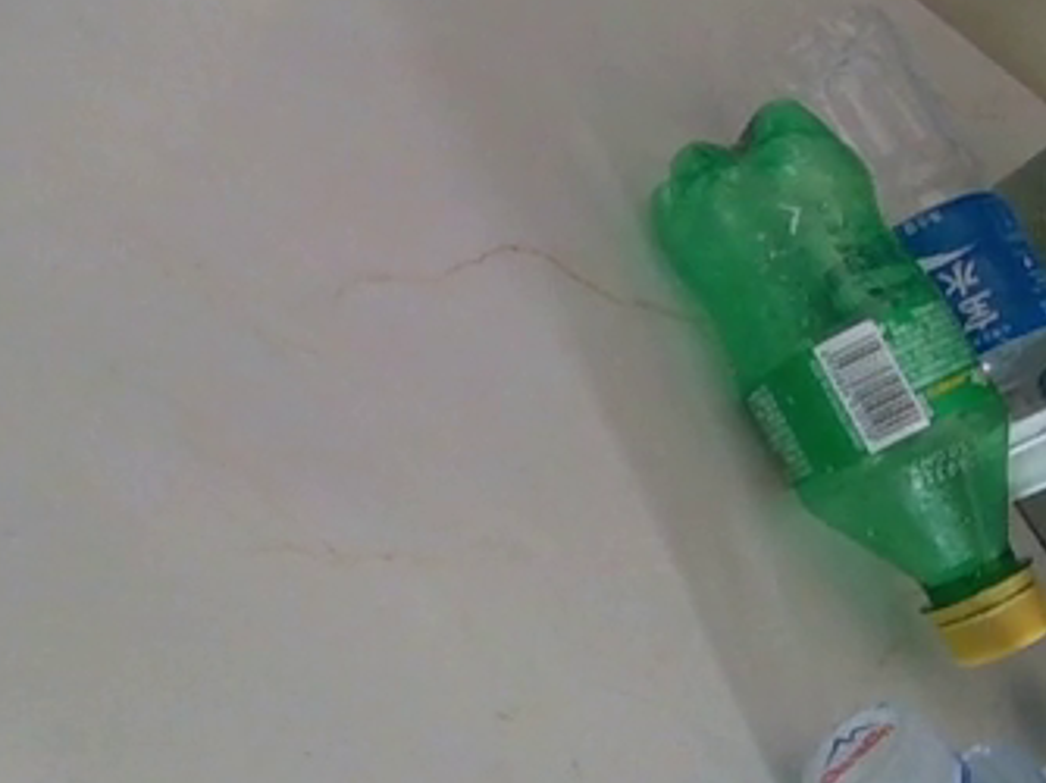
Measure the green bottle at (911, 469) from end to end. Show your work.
Actual span ~ 15.4 cm
Edges: (727, 149), (1017, 651)
Span in pixels = sqrt((1017 - 727)**2 + (651 - 149)**2) = 580 px
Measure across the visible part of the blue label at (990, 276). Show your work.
Actual span ~ 4.5 cm
Edges: (943, 204), (1027, 332)
Span in pixels = sqrt((1027 - 943)**2 + (332 - 204)**2) = 153 px
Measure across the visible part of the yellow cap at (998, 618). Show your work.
Actual span ~ 2.8 cm
Edges: (949, 643), (1045, 596)
Span in pixels = sqrt((1045 - 949)**2 + (643 - 596)**2) = 107 px
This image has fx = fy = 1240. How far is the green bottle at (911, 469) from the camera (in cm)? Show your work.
Distance from the camera = focal length * actual span / span in pixels = 1240 * 15.4 / 580 = 32.9 cm
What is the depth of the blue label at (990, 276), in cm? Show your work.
Distance from the camera = focal length * actual span / span in pixels = 1240 * 4.5 / 153 = 36.5 cm
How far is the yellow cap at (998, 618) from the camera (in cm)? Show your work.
Distance from the camera = focal length * actual span / span in pixels = 1240 * 2.8 / 107 = 32.4 cm
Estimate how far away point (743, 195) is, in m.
0.339
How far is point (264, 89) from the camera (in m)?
0.311
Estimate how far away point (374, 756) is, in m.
0.241
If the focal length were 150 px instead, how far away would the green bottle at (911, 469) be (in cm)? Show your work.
Distance from the camera = focal length * actual span / span in pixels = 150 * 15.4 / 580 = 4.0 cm
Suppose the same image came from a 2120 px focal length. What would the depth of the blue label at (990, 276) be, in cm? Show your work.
Distance from the camera = focal length * actual span / span in pixels = 2120 * 4.5 / 153 = 62.4 cm
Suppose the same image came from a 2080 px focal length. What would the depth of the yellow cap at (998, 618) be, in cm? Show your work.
Distance from the camera = focal length * actual span / span in pixels = 2080 * 2.8 / 107 = 54.4 cm
